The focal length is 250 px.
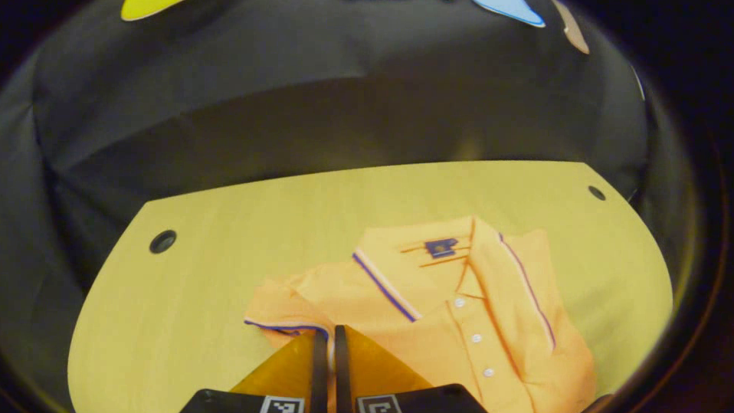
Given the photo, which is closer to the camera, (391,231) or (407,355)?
(407,355)

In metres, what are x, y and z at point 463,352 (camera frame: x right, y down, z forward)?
(0.093, 0.143, 0.170)

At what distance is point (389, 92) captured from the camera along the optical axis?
1.198 ft

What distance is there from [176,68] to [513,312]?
63.8 centimetres

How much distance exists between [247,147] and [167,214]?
22.1cm

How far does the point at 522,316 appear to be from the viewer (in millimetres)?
174

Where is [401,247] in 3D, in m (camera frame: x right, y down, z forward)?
(0.041, 0.053, 0.280)

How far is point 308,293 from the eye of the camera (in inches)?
9.15

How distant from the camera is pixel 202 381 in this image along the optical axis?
13.0cm

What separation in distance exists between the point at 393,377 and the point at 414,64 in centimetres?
43.1

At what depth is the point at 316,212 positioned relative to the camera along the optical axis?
1.153 feet

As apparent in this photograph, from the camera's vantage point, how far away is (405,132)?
0.422 meters

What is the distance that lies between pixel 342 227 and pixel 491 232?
197 mm

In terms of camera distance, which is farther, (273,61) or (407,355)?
(273,61)

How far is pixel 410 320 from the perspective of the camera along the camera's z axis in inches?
8.07

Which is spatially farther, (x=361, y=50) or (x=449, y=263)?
(x=361, y=50)

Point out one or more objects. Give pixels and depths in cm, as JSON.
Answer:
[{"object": "wooden worktop", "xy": [204, 288], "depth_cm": 23.1}]

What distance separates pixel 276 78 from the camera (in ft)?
1.078
